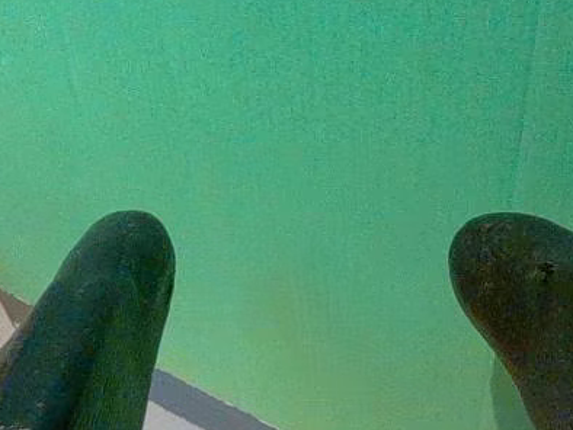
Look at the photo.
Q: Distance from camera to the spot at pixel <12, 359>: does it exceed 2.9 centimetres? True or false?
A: true
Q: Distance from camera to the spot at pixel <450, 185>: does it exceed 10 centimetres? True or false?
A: true
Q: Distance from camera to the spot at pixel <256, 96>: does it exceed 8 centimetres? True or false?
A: true
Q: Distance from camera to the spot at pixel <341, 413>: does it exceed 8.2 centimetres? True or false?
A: true
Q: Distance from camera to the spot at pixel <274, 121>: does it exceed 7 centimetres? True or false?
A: true
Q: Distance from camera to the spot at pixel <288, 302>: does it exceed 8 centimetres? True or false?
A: true
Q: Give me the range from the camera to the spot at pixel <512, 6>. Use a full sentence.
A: Along the camera's viewing axis, the spot at pixel <512, 6> is 11.0 centimetres out.
